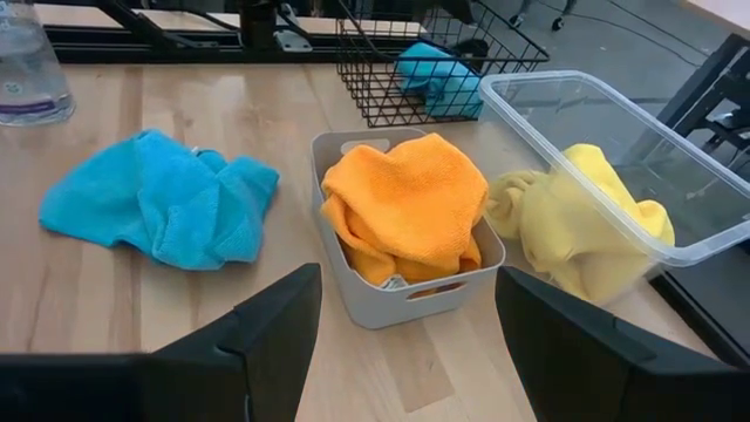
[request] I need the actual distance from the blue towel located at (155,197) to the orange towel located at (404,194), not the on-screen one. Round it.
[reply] I get 22cm.
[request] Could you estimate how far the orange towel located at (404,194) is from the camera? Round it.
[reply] The depth is 33cm.
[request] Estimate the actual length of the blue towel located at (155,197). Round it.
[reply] Around 20cm long.
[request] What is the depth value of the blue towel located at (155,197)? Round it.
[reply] Its depth is about 33cm.
